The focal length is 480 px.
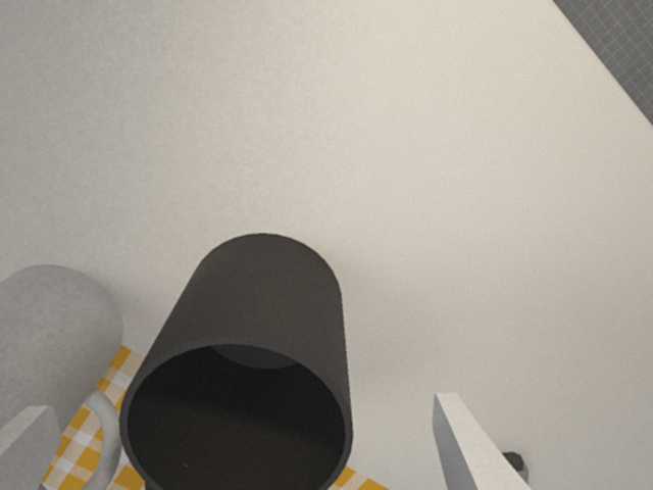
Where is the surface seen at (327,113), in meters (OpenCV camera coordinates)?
(0.000, -0.064, 0.237)

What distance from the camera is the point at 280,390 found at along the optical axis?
268 mm

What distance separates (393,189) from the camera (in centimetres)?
25.2

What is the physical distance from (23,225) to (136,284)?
65 mm

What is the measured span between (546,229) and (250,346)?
17.7cm

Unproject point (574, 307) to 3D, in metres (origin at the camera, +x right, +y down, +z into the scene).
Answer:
(0.143, 0.036, 0.279)

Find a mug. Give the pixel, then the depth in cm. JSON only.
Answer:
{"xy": [60, 352], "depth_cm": 22.0}

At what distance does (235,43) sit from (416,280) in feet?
0.505

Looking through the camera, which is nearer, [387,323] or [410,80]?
[410,80]

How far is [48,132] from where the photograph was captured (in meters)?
0.239

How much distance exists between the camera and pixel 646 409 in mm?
308

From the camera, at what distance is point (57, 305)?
23.7 centimetres

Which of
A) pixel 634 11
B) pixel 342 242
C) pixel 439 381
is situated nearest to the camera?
pixel 342 242

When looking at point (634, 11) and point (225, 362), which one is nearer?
point (225, 362)

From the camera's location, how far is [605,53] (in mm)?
835

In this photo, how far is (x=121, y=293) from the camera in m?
0.273

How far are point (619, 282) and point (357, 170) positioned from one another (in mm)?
163

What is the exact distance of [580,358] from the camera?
29.3 cm
